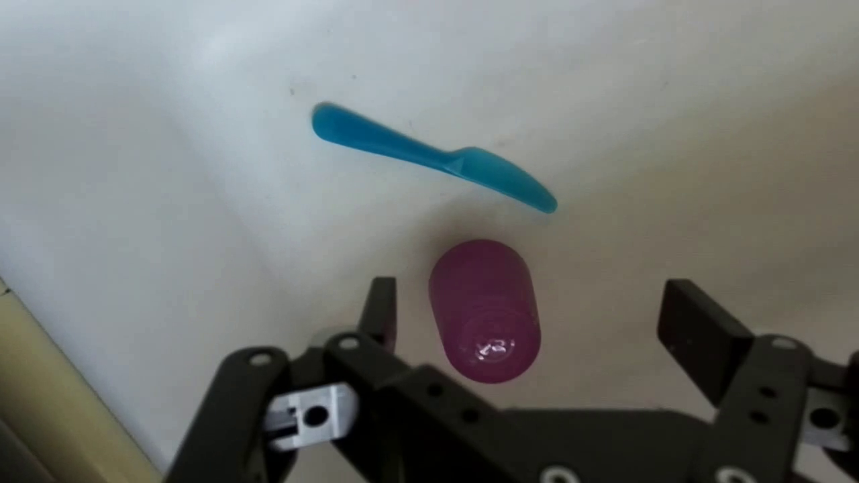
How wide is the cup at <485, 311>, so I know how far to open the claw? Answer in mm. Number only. 63
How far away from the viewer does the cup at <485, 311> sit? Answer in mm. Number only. 291
